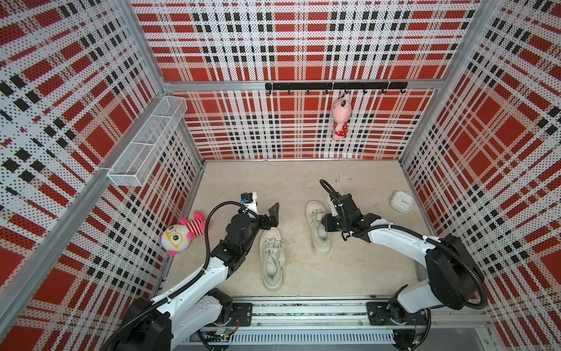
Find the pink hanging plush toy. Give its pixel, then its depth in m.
(341, 110), 0.927 m
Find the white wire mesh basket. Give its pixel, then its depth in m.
(133, 168), 0.696 m
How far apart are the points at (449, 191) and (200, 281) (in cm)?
99.6
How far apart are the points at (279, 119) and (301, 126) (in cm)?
11.9
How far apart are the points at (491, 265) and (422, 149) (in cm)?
58.9
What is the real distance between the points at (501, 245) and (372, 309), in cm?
46.2
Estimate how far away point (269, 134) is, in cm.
116.9
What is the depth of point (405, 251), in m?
0.527
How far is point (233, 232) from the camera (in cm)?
58.5
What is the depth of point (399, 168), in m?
1.216
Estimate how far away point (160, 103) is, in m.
0.861
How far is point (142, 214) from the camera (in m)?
0.802
